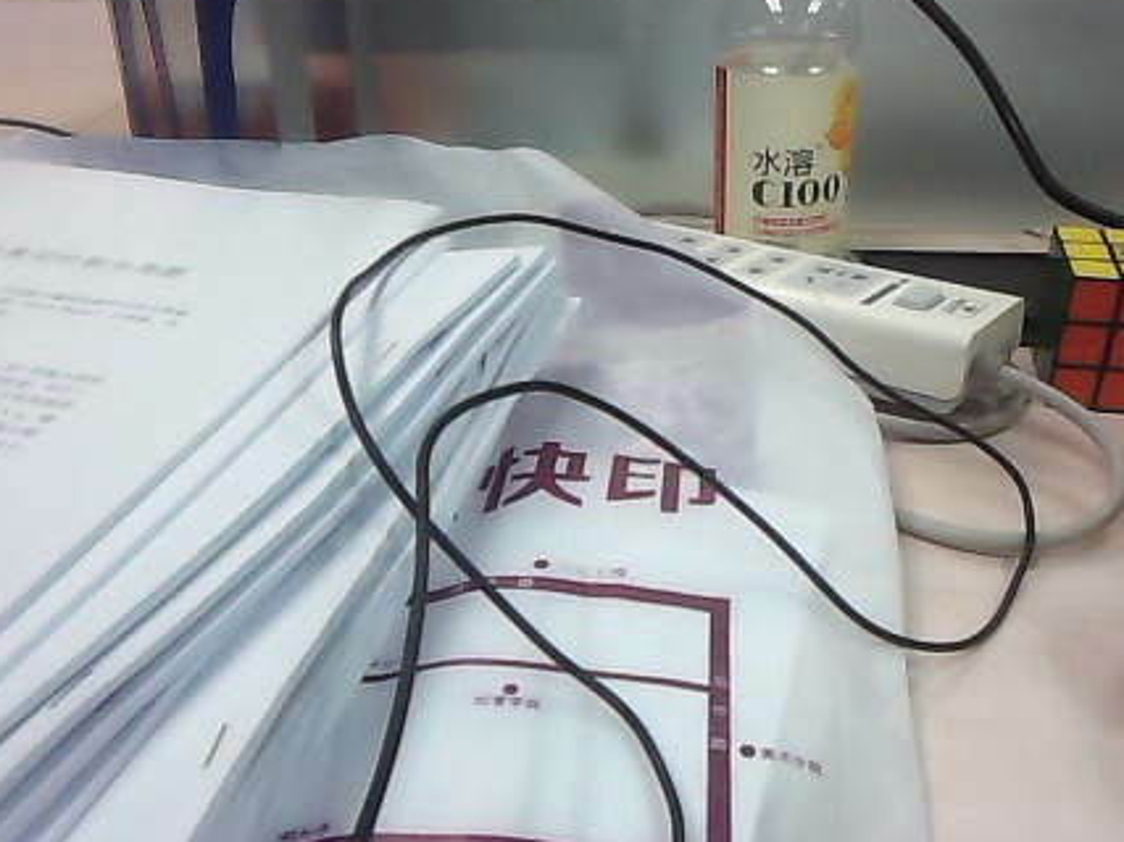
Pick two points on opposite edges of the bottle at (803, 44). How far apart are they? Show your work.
True span ~ 5.7 cm
Endpoints: (725, 44), (854, 44)
Span in pixels = 854 - 725 = 129 px
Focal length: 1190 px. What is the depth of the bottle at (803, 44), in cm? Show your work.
Depth = focal length * true span / span in pixels = 1190 * 5.7 / 129 = 52.6 cm
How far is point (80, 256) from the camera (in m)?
0.39
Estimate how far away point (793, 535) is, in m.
0.36
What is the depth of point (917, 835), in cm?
29.3
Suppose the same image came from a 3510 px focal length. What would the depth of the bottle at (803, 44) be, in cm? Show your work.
Depth = focal length * true span / span in pixels = 3510 * 5.7 / 129 = 155.1 cm
